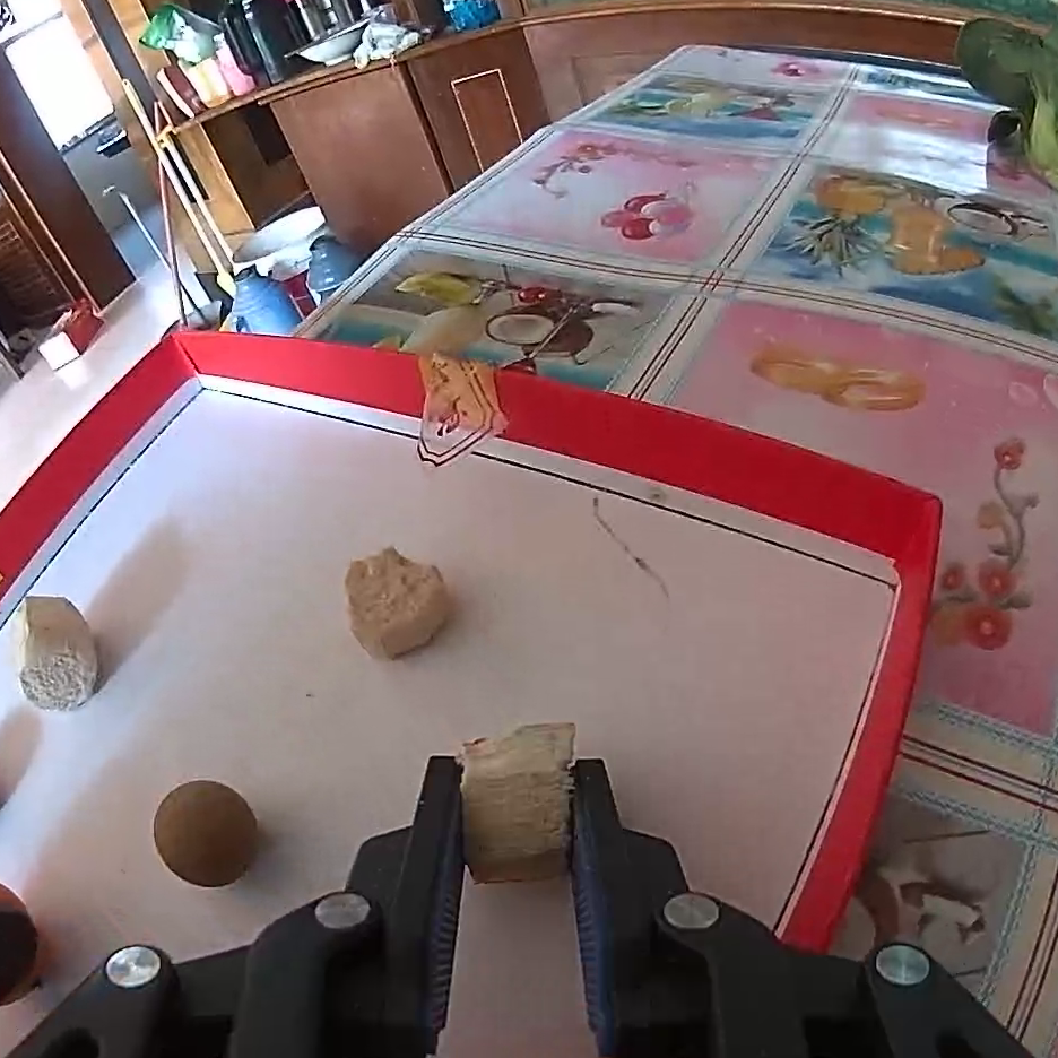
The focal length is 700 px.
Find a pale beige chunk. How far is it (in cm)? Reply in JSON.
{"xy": [519, 796], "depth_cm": 11.0}
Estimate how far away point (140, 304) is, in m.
2.592
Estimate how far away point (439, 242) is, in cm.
27.9
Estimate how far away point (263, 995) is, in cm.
6.2
